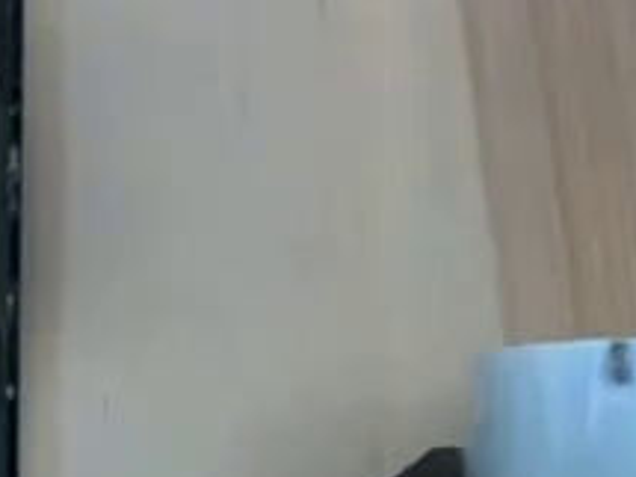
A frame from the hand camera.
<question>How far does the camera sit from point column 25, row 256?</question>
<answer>I'd estimate 147 mm.</answer>
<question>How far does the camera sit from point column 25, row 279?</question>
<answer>I'd estimate 146 mm.</answer>
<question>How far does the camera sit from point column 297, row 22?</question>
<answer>I'd estimate 141 mm.</answer>
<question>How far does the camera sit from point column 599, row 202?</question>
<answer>I'd estimate 118 mm.</answer>
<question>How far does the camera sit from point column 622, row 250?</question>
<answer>I'd estimate 115 mm.</answer>
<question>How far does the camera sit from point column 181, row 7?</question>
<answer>I'd estimate 149 mm.</answer>
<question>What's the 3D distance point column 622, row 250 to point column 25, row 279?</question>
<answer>It's about 82 mm.</answer>
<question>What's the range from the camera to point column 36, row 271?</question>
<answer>It's roughly 146 mm from the lens.</answer>
